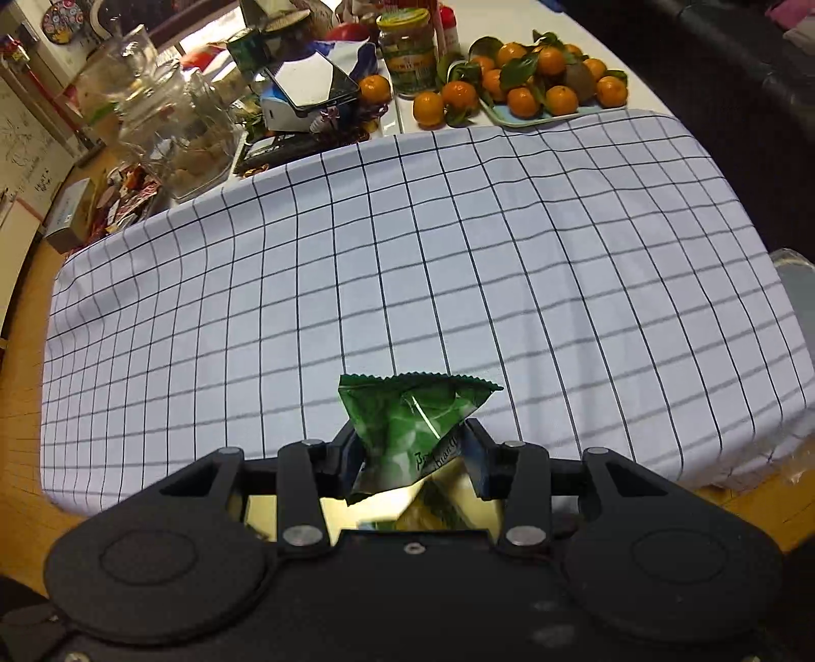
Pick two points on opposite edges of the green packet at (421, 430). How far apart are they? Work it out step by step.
Real span: about 3.7 cm
Opposite edges: (419, 372), (423, 477)
Span in pixels = sqrt((423 - 419)^2 + (477 - 372)^2) = 105 px
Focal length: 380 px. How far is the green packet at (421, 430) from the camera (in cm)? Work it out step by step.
Distance = focal length * real span / span in pixels = 380 * 3.7 / 105 = 13.4 cm
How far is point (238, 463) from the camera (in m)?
0.080
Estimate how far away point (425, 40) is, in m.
0.365
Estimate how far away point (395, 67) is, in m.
0.399
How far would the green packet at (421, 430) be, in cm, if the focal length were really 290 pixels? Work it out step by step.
Distance = focal length * real span / span in pixels = 290 * 3.7 / 105 = 10.2 cm
